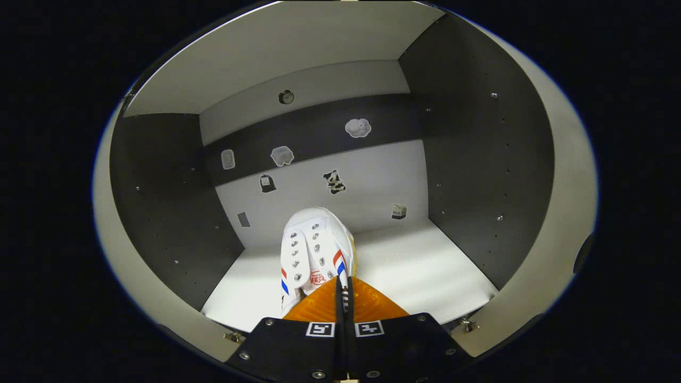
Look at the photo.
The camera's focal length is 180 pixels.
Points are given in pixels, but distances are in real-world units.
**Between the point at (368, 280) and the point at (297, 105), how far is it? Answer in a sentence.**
I get 16.1 cm.

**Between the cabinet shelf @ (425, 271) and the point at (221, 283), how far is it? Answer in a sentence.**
I get 17.4 cm.

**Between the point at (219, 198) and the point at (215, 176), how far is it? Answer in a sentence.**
I get 2.7 cm.

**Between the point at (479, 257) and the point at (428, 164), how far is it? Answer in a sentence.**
I get 9.6 cm.

